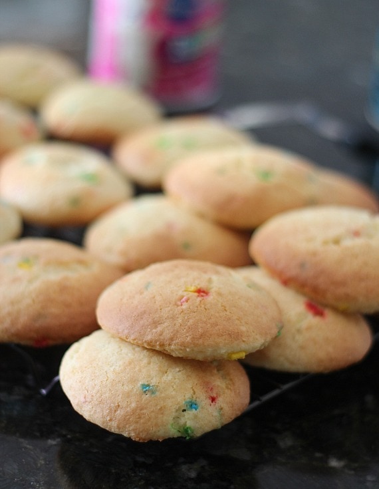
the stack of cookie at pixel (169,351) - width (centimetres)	7.2
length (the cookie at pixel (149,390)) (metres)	0.061
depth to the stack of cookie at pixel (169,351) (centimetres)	31.3
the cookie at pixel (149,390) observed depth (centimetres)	31.4
